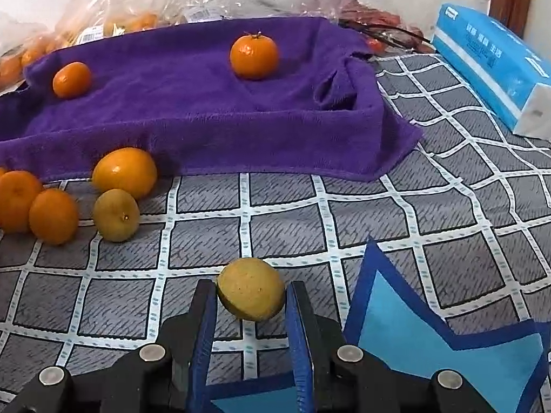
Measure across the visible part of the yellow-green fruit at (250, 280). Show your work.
True span ≈ 2.3 cm
Opposite edges: (250, 257), (250, 320)
Apparent span = 320 − 257 = 63 px
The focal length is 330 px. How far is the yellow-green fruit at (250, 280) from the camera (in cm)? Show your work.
Distance from the camera = focal length × true span ÷ apparent span = 330 × 2.3 ÷ 63 = 12.0 cm
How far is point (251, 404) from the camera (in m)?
0.107
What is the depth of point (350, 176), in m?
0.189
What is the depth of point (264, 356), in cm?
12.6
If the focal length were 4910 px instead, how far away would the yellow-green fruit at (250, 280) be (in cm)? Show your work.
Distance from the camera = focal length × true span ÷ apparent span = 4910 × 2.3 ÷ 63 = 179.3 cm
